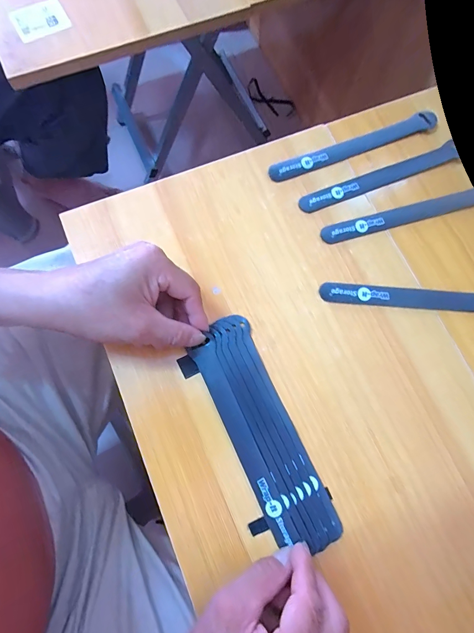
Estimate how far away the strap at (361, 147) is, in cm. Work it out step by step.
Endpoints: (269, 175), (436, 117)
Actual size ≈ 19.2 cm
Size in the image = √((436 − 269)² + (175 − 117)²) = 177 px
Focal length ≈ 320 px
Distance = focal length × actual size ÷ size in the image = 320 × 19.2 ÷ 177 = 34.7 cm
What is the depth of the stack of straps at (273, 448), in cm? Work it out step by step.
Endpoints: (212, 324), (318, 552)
Actual size ≈ 21.5 cm
Size in the image = √((318 − 212)² + (552 − 324)²) = 251 px
Distance = focal length × actual size ÷ size in the image = 320 × 21.5 ÷ 251 = 27.4 cm
